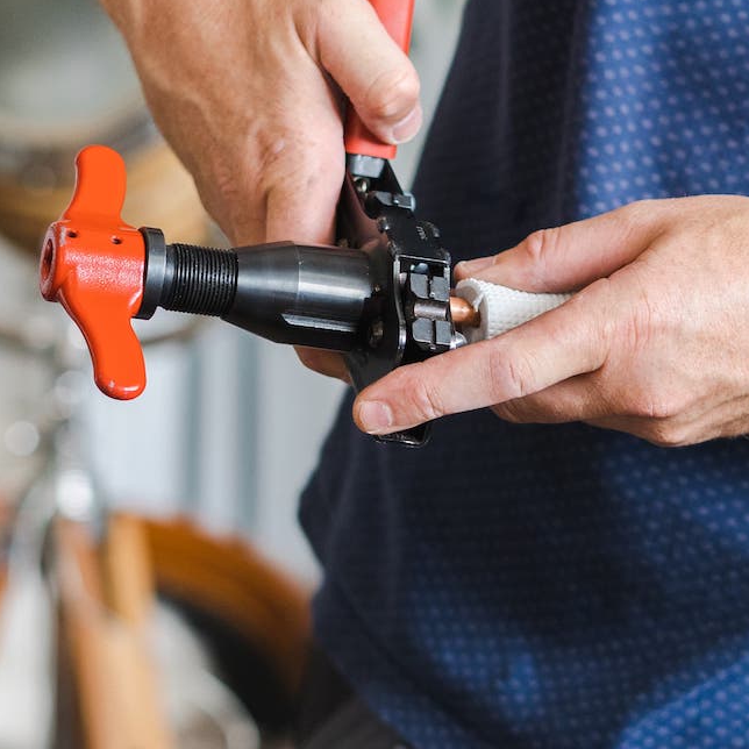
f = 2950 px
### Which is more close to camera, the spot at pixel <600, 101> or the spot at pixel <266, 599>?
spot at pixel <600, 101>

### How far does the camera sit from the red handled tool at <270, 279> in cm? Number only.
107

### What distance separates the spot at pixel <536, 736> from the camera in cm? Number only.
124

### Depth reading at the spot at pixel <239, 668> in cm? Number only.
290

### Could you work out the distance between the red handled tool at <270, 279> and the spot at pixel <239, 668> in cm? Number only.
187

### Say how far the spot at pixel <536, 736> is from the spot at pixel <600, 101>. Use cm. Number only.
27

